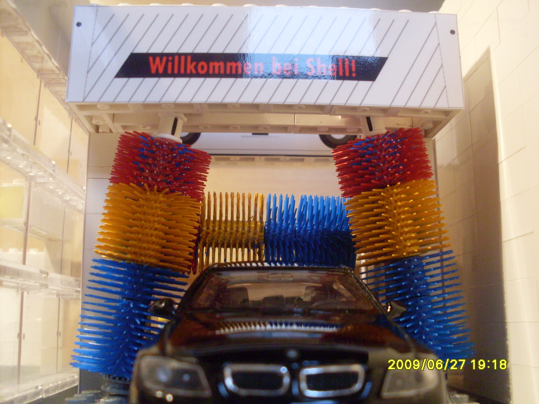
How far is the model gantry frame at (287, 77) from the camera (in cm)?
15.6
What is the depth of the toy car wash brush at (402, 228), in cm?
15.1
